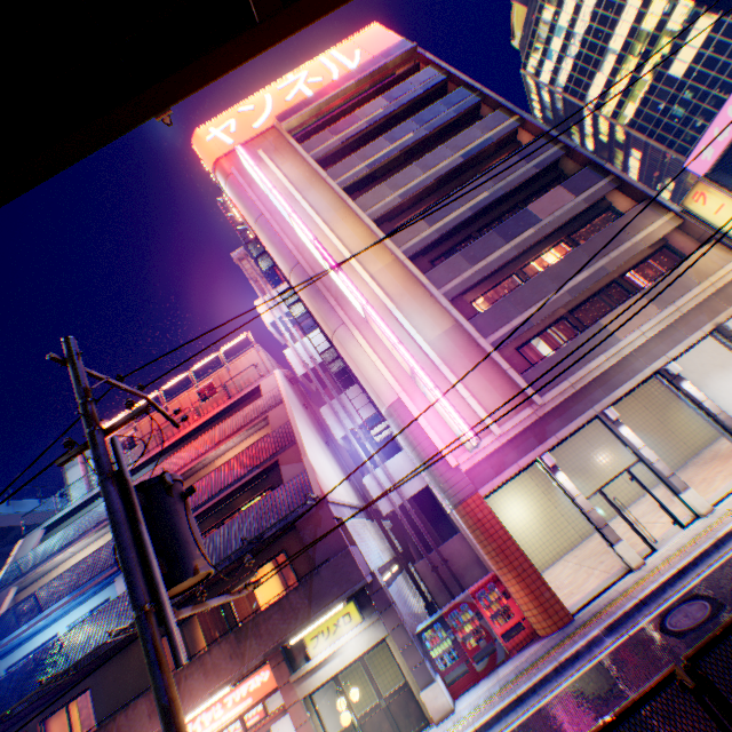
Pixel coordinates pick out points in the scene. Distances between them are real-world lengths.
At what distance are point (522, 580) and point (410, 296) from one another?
11.7m

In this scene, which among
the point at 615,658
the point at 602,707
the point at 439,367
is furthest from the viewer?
the point at 439,367

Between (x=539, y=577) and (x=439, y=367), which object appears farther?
(x=439, y=367)

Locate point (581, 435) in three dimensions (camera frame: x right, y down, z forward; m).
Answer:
(11.85, 3.80, 20.12)

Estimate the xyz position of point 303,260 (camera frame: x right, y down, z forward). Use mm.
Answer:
(-3145, -5339, 18469)

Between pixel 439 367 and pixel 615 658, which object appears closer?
pixel 615 658

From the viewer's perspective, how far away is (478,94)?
2111 centimetres

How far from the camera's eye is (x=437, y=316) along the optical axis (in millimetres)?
16188

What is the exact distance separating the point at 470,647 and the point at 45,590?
1869cm

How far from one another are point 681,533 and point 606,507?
7.47 metres

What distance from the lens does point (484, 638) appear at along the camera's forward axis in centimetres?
1195

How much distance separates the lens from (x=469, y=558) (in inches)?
657

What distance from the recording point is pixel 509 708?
31.1 ft

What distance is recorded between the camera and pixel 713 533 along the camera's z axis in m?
10.4

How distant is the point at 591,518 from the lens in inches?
481

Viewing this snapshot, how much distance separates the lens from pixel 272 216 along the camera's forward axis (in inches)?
809

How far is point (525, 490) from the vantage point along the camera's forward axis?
19.6m

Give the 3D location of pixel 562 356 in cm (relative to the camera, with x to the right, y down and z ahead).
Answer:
(766, -38, 1430)

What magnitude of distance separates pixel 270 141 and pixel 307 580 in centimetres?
2445

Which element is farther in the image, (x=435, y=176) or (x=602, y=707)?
(x=435, y=176)

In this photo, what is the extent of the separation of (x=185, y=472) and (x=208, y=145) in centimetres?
2071

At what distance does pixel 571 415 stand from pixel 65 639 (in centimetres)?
2074

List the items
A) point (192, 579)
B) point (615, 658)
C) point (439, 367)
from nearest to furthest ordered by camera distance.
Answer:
point (192, 579)
point (615, 658)
point (439, 367)
